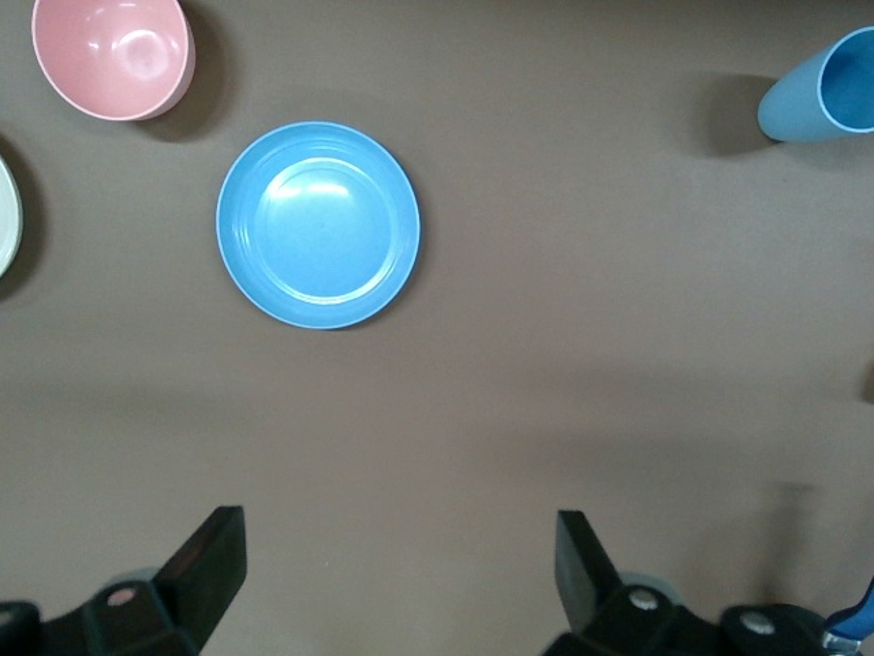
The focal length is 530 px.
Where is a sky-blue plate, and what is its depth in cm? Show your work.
Location: (317, 215)
Endpoints: (318, 122), (318, 328)
Apparent size = 328 - 122 = 206 px
True size: about 19.9 cm
Depth = focal length * true size / apparent size = 530 * 19.9 / 206 = 51.2 cm
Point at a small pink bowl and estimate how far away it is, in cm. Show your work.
Location: (116, 58)
Endpoints: (38, 60), (194, 60)
Apparent size = 194 - 38 = 156 px
True size: about 13.6 cm
Depth = focal length * true size / apparent size = 530 * 13.6 / 156 = 46.2 cm
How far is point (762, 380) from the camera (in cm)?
55.3
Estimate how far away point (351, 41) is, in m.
0.506
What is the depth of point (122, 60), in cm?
49.8
